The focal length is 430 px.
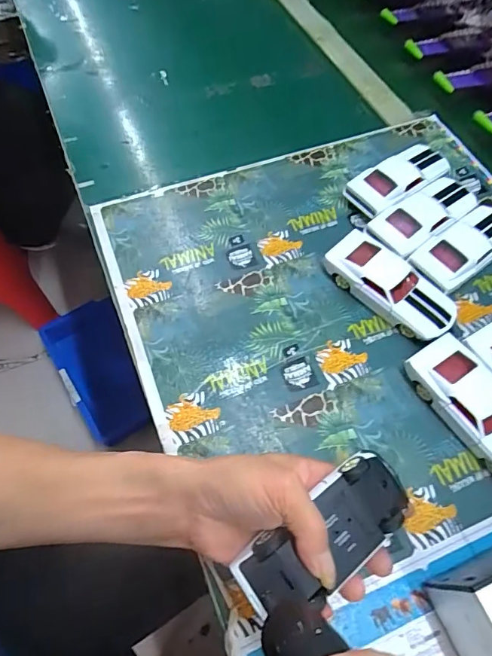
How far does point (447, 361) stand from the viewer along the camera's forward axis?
1.223ft

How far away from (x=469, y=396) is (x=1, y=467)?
36.0cm

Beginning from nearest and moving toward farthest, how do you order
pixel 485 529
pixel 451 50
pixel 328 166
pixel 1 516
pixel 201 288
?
pixel 1 516, pixel 485 529, pixel 201 288, pixel 328 166, pixel 451 50

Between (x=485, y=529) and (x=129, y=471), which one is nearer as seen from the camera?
(x=129, y=471)

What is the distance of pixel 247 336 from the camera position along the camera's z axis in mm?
413

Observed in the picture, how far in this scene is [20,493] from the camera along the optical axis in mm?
303

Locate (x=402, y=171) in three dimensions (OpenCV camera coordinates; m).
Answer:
(0.172, -0.172, 0.476)

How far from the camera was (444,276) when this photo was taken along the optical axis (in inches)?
16.47

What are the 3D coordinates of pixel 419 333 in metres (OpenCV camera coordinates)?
(0.159, 0.005, 0.400)

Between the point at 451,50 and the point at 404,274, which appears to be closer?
the point at 404,274

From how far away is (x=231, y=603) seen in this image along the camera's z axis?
31.1 cm

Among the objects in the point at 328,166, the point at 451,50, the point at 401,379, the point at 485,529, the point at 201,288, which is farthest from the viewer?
the point at 451,50

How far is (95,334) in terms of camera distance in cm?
120.2

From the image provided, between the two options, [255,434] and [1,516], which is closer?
[1,516]

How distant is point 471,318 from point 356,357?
125 mm

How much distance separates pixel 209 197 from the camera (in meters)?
0.499

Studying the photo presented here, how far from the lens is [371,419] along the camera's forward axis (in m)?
0.380

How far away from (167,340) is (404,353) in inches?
8.76

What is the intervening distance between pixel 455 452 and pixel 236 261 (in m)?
0.267

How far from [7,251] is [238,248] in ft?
2.859

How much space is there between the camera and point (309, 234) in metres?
0.473

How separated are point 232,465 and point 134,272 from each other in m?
0.243

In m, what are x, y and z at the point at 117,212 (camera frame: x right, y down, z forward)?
(-0.144, -0.130, 0.485)
